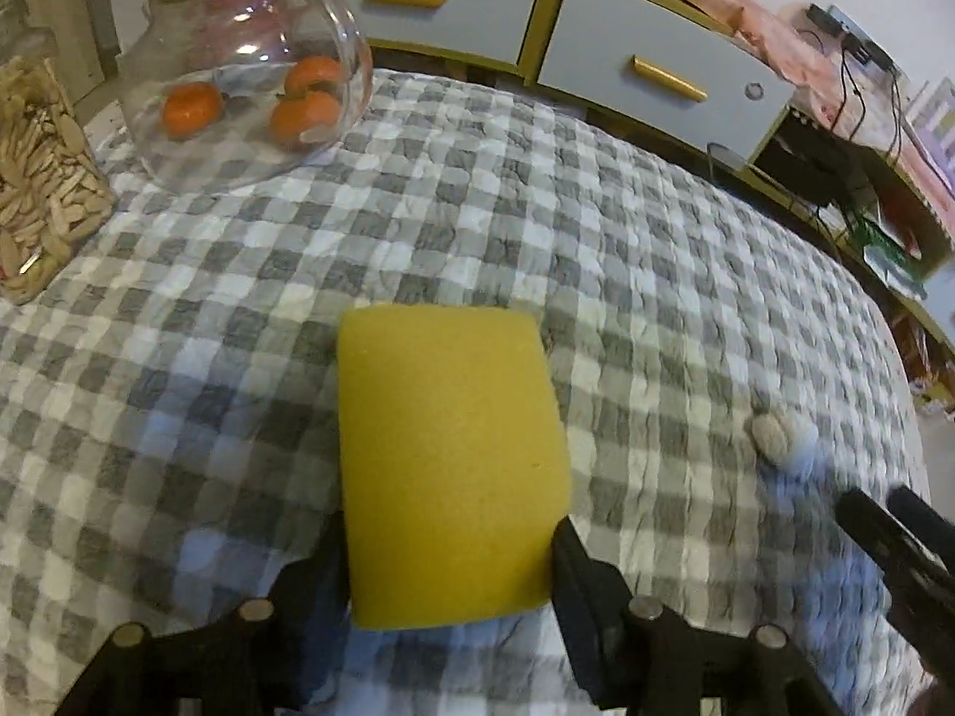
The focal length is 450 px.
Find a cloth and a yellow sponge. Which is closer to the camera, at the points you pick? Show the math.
Cloth: pixel (128, 443), depth: about 13.4 cm
Yellow sponge: pixel (456, 478), depth: about 10.5 cm
Depths: 10.5 < 13.4
Closer: yellow sponge
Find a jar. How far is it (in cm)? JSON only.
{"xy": [290, 41], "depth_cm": 14.0}
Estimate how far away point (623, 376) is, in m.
0.180
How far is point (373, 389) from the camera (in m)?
0.111
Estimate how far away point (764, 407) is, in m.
0.189
